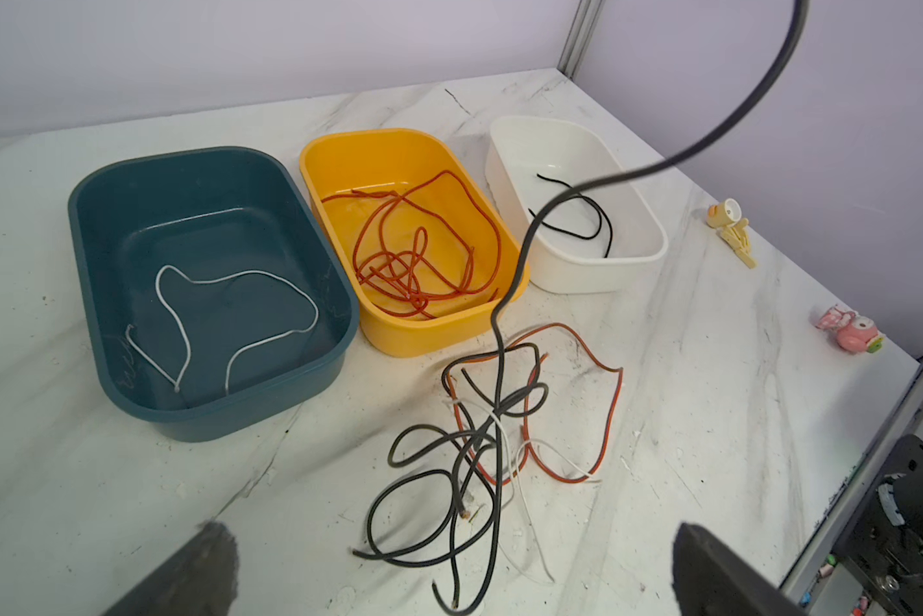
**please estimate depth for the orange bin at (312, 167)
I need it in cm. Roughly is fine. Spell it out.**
Forty-five centimetres.

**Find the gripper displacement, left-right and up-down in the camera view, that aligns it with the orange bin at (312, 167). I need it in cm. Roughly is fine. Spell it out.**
Fourteen centimetres left, then zero centimetres up.

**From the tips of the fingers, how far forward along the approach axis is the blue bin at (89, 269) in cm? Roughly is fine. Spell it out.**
Twenty-three centimetres.

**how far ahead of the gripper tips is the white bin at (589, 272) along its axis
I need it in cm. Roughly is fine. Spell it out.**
Thirty-five centimetres.

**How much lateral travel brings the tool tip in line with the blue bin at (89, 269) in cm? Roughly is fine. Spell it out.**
Twenty-six centimetres left.

